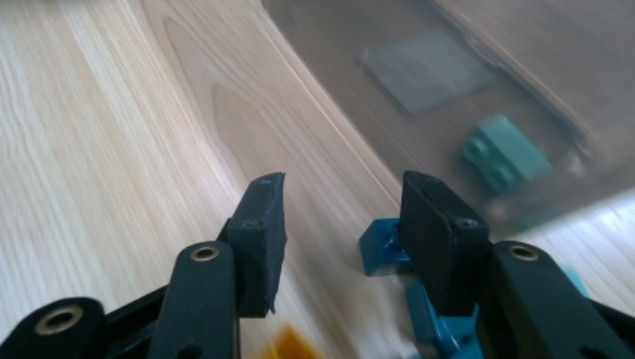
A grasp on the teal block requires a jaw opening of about 31 millimeters.
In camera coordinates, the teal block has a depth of 141 millimeters.
